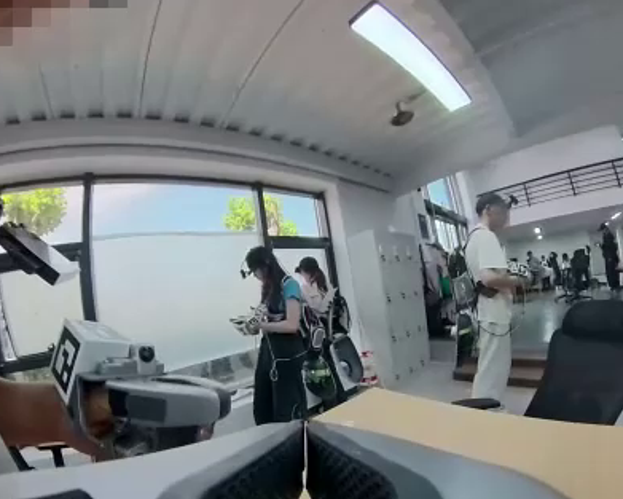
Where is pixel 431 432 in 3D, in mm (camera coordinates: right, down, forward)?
(357, 512, 527)

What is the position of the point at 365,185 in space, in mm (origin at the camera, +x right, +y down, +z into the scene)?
(745, -898, 3374)

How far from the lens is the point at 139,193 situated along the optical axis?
202.9cm

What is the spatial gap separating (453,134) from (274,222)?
239.4 centimetres

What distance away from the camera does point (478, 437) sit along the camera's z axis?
0.45 m

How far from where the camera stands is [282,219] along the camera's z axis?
289.7 cm

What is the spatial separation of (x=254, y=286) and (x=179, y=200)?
115.6 centimetres

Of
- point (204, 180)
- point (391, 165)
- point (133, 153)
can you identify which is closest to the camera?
point (133, 153)

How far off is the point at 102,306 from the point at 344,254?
257.3cm

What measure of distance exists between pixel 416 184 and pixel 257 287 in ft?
8.68

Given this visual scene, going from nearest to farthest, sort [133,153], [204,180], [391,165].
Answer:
[133,153]
[204,180]
[391,165]

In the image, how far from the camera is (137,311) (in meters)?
1.77

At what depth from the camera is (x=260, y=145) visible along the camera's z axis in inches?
94.08

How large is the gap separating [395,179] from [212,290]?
303.6 centimetres

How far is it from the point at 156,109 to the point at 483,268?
8.650 ft

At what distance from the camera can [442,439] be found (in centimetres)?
48.7

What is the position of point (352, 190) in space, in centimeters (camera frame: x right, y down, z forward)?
(54.4, -78.9, 323.1)

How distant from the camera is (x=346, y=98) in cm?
206.5

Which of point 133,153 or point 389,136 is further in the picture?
point 389,136

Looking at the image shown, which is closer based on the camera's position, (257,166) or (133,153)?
(133,153)

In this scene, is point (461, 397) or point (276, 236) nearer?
point (461, 397)

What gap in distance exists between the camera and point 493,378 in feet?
3.97

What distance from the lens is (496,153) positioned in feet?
8.20
